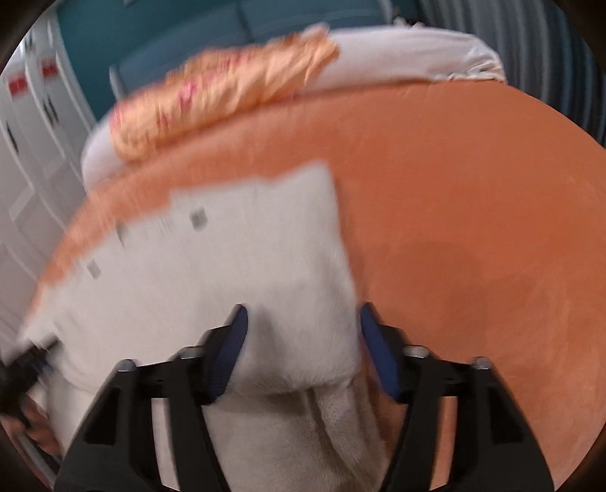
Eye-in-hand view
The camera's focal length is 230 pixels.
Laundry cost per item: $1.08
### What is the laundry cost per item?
$1.08

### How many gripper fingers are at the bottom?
two

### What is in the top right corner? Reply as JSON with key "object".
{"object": "curtain"}

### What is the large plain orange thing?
a bed sheet

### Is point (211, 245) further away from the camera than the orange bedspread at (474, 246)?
Yes

